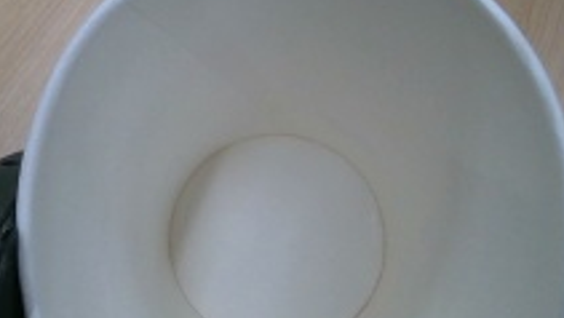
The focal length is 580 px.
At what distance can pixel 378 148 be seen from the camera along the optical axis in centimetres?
11.0

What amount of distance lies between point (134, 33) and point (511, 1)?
20.7cm

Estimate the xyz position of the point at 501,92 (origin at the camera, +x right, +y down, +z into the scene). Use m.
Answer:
(0.030, -0.009, 0.085)

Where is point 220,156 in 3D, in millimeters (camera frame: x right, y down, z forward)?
(-14, -1, 124)

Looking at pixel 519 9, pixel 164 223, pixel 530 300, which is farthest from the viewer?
pixel 519 9

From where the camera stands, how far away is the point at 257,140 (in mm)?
125

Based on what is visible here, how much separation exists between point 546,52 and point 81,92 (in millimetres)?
214

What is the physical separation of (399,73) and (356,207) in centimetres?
3.5

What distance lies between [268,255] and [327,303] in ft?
0.05

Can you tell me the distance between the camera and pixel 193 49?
3.65 inches

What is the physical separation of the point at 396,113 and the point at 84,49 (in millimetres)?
52

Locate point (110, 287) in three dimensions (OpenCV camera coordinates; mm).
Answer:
(-27, 20, 87)

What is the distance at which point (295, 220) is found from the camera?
12.3 centimetres

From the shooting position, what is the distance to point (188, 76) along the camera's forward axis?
96mm

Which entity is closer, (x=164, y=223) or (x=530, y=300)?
(x=530, y=300)

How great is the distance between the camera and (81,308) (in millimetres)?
79

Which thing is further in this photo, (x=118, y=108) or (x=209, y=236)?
(x=209, y=236)

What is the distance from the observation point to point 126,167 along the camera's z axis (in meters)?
0.09

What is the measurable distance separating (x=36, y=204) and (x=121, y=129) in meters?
0.02

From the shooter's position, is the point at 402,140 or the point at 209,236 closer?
the point at 402,140

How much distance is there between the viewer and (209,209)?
123mm

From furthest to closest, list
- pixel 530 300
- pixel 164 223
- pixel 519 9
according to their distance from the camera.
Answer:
pixel 519 9, pixel 164 223, pixel 530 300

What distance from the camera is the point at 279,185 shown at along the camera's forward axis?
0.12 metres
